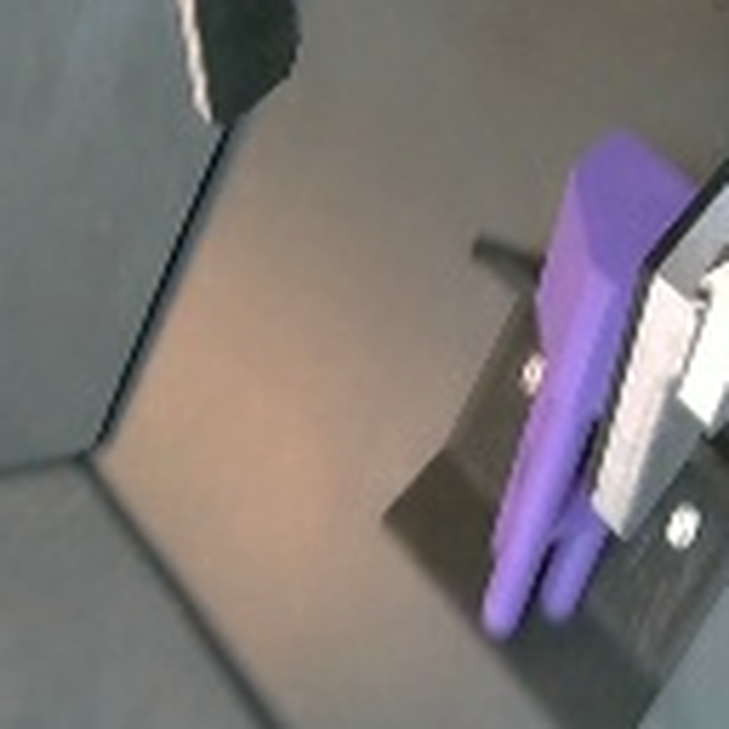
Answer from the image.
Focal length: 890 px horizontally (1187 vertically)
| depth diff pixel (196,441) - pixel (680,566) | 5 inches |
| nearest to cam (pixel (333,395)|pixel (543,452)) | pixel (543,452) |
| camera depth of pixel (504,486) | 15 inches |
